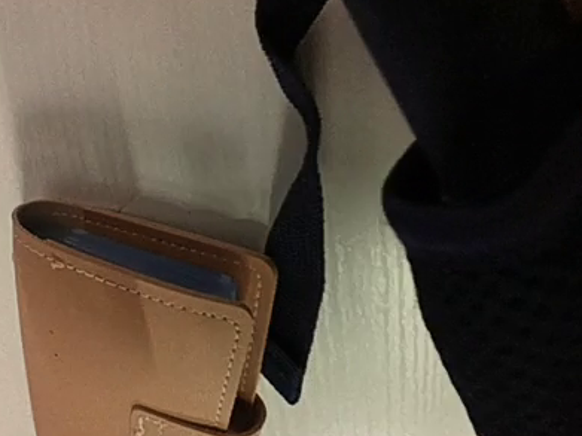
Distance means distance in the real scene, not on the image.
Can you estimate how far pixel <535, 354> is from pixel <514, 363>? Approximately 0.3cm.
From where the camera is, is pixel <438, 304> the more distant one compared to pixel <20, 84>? No.
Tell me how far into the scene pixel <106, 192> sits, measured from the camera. Approximately 13.6cm.
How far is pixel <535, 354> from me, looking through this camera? Approximately 6.0cm.
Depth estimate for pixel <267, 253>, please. Approximately 13.5cm.
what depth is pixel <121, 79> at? Approximately 12.4cm.
